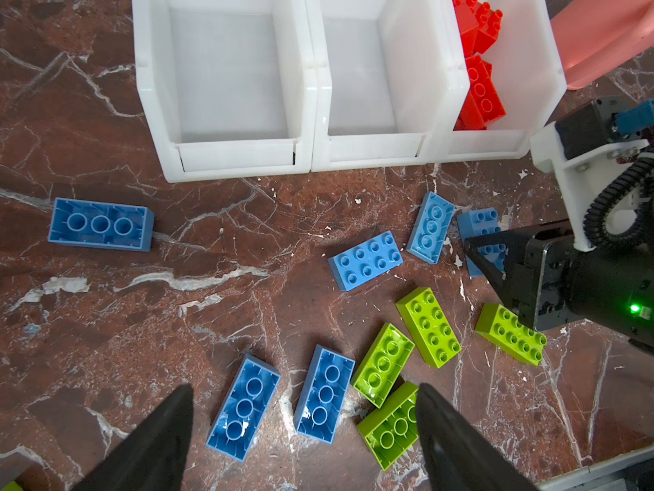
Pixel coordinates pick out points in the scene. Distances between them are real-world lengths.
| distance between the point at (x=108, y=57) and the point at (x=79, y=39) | 0.028 m |
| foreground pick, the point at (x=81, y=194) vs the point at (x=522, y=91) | the point at (x=81, y=194) |
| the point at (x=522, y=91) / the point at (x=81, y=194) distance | 0.433 m |
